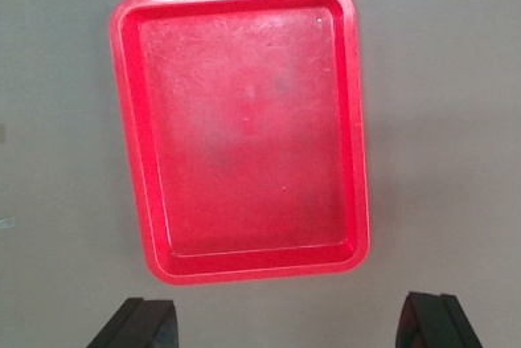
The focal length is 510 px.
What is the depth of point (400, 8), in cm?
57.4
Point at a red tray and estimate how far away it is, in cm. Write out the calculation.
Pixel: (237, 78)
Opposite edges: (127, 142), (361, 124)
Apparent size = √((361 - 127)² + (142 - 124)²) = 235 px
True size ≈ 26.2 cm
Distance from the camera = focal length × true size / apparent size = 510 × 26.2 / 235 = 56.9 cm
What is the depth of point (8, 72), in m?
0.58
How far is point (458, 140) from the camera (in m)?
0.61
